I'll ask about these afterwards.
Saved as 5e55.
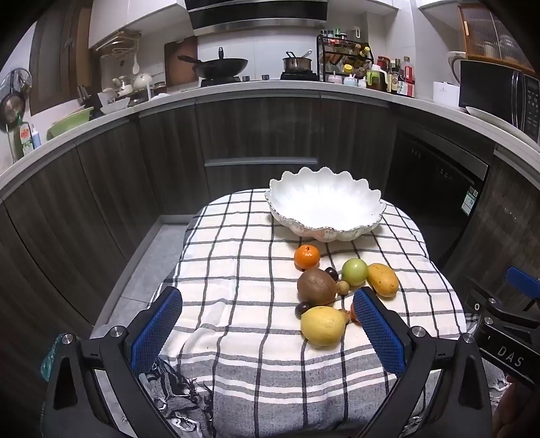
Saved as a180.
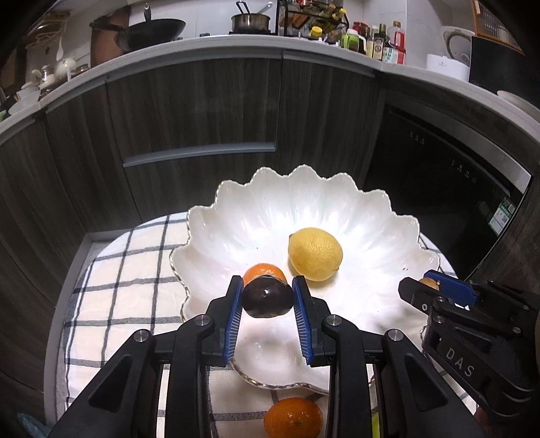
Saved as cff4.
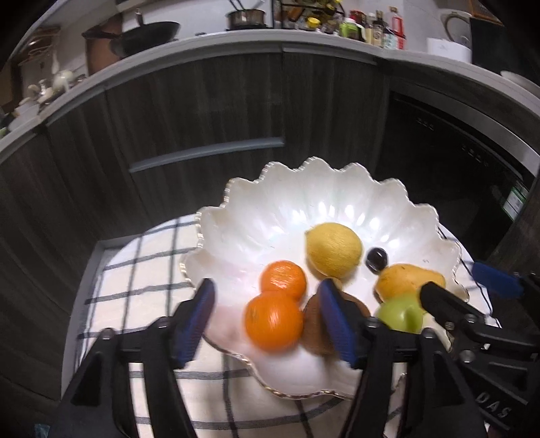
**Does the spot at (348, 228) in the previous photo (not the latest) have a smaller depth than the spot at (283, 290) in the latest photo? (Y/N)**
N.

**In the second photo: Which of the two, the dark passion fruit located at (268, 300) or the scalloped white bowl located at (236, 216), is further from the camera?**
The scalloped white bowl.

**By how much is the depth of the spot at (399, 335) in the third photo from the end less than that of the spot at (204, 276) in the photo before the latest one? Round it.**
14 cm.

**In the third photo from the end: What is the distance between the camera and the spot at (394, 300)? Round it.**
About 30 cm.

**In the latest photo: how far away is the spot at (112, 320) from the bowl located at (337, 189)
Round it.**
About 35 cm.

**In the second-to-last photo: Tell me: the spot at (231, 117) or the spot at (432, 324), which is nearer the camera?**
The spot at (432, 324).

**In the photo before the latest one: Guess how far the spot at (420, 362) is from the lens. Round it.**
About 4 cm.

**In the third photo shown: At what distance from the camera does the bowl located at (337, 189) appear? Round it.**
About 28 cm.

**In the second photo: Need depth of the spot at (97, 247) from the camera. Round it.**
About 83 cm.

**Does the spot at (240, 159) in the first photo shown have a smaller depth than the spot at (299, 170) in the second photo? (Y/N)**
N.

